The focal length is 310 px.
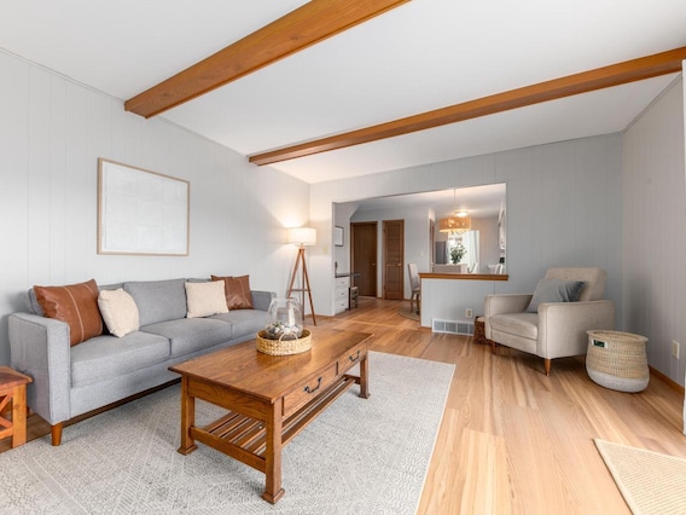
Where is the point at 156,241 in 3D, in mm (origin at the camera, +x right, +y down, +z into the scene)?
(-1862, -160, 2953)

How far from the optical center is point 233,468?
1467 mm

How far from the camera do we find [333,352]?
1.84 m

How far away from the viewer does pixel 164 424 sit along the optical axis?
182 cm

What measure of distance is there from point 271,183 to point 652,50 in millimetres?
3920

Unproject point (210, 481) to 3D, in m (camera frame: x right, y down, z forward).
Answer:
(-0.60, 1.02, 1.36)

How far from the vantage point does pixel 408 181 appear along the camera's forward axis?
15.2 feet

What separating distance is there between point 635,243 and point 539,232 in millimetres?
860

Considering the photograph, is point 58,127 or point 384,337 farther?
point 384,337

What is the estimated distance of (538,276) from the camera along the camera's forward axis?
388cm

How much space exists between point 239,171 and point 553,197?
3.89 metres

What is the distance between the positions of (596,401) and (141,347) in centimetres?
319

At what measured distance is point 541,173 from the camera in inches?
152

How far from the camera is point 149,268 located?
2.91 meters

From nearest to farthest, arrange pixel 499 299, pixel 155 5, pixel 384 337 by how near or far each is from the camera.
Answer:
pixel 155 5 → pixel 499 299 → pixel 384 337

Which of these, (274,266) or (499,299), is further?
(274,266)

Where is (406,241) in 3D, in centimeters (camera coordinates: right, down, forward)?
(155, -40, 777)

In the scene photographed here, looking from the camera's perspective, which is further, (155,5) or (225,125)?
(225,125)

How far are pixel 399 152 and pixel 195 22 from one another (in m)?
2.74

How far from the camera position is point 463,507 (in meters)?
1.29

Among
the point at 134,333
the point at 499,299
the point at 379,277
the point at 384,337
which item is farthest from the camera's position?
the point at 379,277

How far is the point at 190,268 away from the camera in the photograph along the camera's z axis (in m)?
3.32

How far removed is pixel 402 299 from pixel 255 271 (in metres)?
4.60
